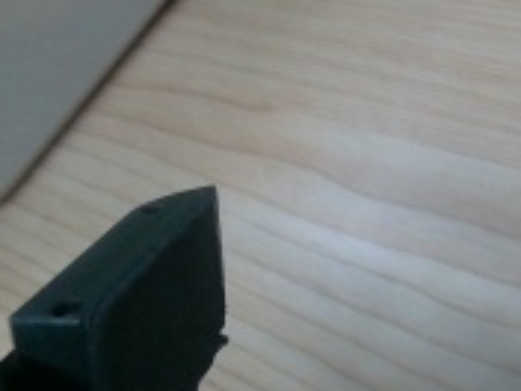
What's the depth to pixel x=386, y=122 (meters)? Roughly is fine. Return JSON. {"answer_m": 0.17}
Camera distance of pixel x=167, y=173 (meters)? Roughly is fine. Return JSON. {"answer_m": 0.19}
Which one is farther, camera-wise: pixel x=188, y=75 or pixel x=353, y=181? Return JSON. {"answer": "pixel x=188, y=75"}
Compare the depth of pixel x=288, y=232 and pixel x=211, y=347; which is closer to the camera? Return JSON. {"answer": "pixel x=211, y=347"}
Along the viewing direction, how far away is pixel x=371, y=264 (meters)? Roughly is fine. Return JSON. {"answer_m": 0.15}
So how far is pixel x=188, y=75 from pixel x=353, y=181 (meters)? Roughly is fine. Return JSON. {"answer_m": 0.07}
